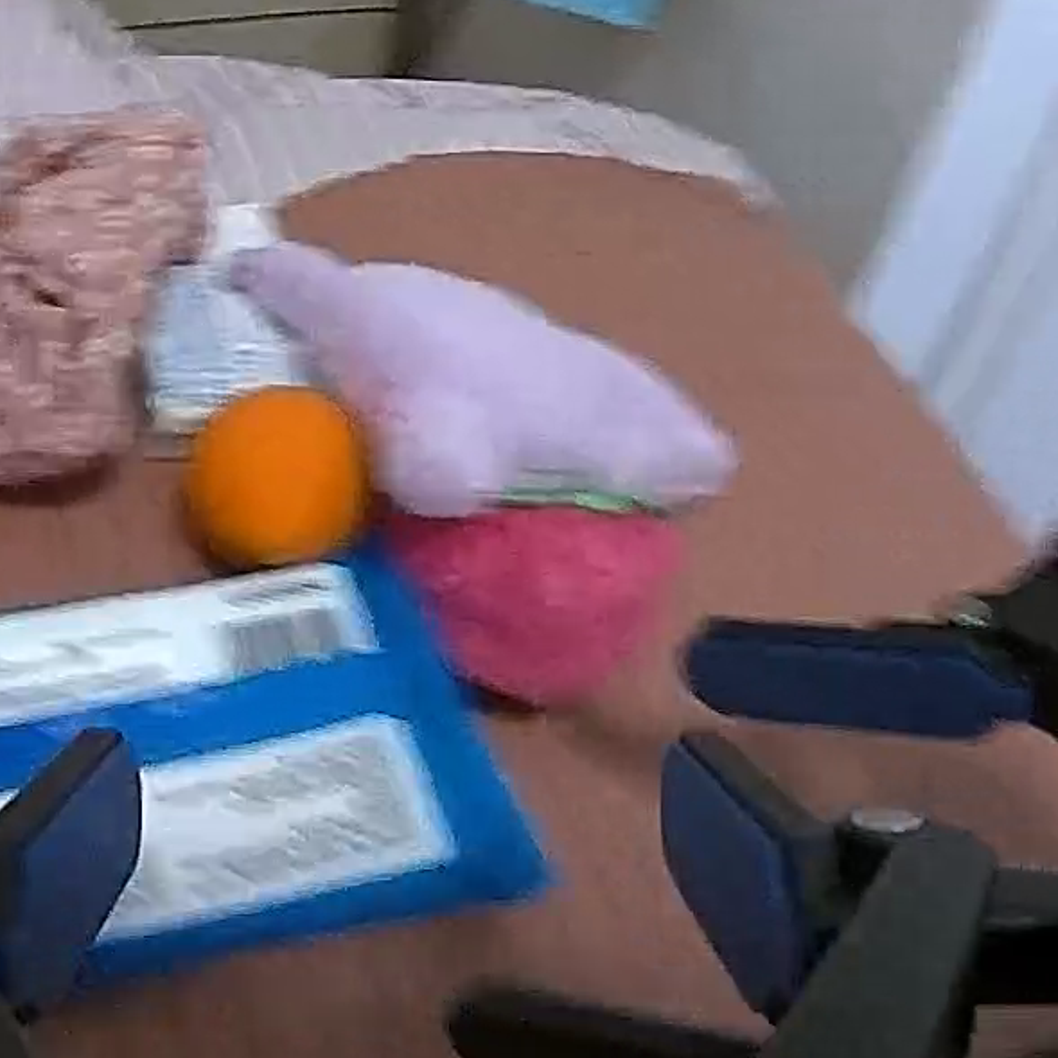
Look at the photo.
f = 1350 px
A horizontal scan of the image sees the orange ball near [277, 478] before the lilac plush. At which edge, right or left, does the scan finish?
right
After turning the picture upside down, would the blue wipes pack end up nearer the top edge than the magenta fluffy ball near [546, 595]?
yes
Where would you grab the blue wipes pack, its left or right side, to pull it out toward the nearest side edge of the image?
left
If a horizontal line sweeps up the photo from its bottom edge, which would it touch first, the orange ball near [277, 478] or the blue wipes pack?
the blue wipes pack
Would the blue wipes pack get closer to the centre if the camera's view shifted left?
yes
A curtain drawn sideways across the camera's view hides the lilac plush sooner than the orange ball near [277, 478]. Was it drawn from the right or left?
right
